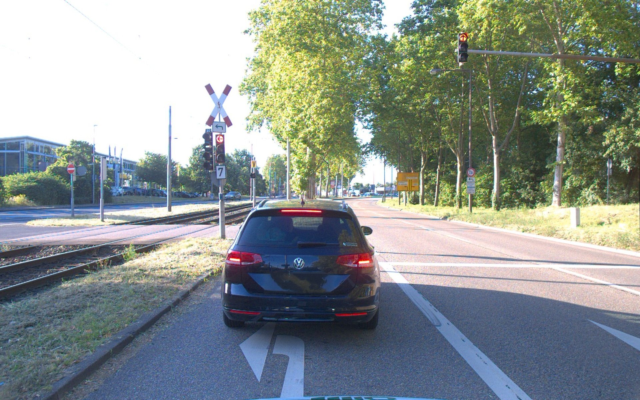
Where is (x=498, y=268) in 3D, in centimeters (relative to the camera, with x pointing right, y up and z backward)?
(381, -149, -1180)

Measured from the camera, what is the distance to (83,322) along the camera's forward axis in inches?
224

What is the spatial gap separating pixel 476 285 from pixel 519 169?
149 feet

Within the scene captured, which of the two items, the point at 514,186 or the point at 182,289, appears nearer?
the point at 182,289

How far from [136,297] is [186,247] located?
6715 mm

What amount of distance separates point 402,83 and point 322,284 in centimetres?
4482

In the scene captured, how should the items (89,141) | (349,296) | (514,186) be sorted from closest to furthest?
(349,296), (514,186), (89,141)

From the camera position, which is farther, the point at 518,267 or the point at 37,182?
the point at 37,182

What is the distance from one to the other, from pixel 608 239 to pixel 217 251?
504 inches

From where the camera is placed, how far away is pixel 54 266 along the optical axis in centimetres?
1226

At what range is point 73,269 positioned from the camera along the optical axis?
34.7ft

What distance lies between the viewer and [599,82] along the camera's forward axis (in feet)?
120

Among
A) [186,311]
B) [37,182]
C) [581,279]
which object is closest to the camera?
[186,311]

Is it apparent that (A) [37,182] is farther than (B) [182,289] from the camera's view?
Yes

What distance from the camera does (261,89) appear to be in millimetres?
61371

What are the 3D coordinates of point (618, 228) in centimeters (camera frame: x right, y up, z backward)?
(1057, -108, -1940)

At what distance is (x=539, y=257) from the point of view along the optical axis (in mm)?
14004

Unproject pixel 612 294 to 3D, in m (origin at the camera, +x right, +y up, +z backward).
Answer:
(4.68, -1.52, -8.76)

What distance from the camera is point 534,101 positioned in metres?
51.6

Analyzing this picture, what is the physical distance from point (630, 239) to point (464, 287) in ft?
31.1

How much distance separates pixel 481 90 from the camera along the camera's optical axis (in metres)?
41.8

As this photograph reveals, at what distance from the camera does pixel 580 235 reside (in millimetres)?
19471

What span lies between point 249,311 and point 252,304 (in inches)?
2.7
